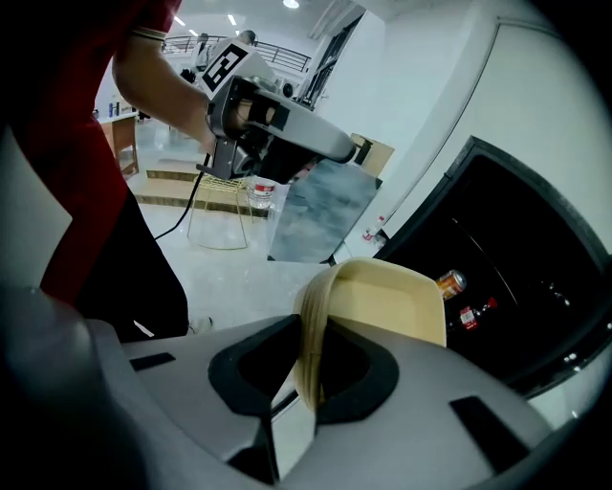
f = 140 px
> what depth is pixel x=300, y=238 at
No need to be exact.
1003 mm
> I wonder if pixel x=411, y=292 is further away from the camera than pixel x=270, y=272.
Nope
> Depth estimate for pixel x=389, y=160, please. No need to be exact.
765 mm
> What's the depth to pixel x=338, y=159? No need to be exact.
118 mm
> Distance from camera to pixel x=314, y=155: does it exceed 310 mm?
Nope
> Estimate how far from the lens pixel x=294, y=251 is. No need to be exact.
1089 mm
